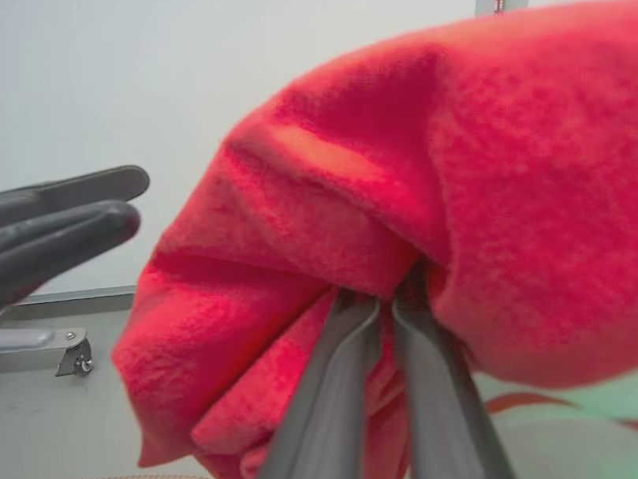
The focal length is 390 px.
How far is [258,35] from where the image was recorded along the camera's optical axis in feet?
1.92

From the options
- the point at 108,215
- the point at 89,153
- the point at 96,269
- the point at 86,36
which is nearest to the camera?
the point at 108,215

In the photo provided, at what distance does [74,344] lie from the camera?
73.9 centimetres

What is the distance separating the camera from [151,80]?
2.040 feet

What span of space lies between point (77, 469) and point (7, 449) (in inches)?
5.49

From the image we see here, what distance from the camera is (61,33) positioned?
0.58 m

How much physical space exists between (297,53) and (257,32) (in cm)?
6.4

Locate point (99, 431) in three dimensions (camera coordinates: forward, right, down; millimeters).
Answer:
(670, -346, 305)

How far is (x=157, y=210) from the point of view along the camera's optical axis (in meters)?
0.75

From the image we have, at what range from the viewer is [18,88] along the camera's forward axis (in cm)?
63.1

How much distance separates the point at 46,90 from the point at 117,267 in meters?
0.34

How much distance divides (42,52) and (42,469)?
61.7 centimetres

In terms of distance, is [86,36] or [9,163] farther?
[9,163]

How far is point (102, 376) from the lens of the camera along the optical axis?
76.3cm

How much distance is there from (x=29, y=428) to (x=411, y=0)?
0.91 meters

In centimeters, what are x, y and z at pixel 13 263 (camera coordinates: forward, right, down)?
(10.0, -7.2, 0.5)

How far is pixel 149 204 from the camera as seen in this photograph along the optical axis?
73.8 cm

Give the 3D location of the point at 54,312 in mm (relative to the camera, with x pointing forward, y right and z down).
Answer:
(926, -577, 160)

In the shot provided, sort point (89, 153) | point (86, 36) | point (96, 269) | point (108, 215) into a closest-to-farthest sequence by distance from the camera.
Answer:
point (108, 215)
point (86, 36)
point (89, 153)
point (96, 269)

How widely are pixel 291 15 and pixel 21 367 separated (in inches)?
32.02

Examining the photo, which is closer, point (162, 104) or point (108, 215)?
point (108, 215)

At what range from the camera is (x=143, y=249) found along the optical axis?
785 millimetres

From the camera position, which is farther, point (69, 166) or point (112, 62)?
point (69, 166)
